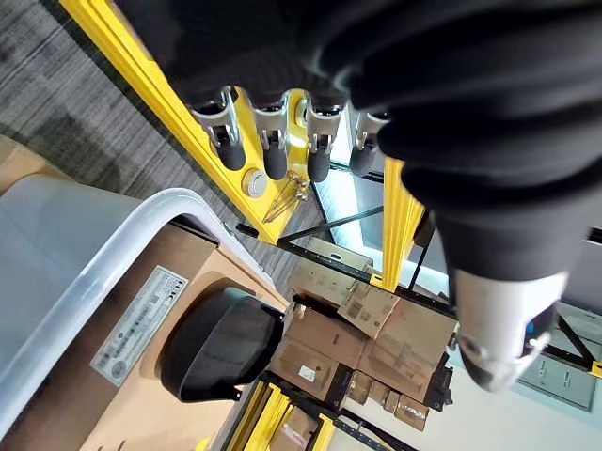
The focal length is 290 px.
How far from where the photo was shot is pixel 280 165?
0.20 metres

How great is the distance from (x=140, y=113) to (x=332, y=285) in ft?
4.36

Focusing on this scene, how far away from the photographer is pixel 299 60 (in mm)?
72

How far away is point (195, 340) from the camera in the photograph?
0.36m

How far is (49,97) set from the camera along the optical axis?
0.60 metres

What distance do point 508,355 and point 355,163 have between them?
0.472 feet

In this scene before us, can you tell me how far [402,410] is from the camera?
76.04 inches

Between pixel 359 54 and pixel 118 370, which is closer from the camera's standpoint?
pixel 359 54

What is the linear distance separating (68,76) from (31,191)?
28.6cm

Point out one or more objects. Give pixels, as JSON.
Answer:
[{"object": "white label", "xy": [139, 324]}]

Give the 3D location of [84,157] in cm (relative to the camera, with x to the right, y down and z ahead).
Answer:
(-52.0, -19.9, 69.0)

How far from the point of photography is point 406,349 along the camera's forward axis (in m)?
1.58

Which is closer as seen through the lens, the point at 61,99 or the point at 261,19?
the point at 261,19

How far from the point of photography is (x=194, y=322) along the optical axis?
0.37m

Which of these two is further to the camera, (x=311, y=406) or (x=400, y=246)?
(x=311, y=406)

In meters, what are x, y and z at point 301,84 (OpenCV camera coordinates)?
(-0.001, -0.044, 0.082)

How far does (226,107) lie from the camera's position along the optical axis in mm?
123

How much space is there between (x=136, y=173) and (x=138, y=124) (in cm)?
12.9
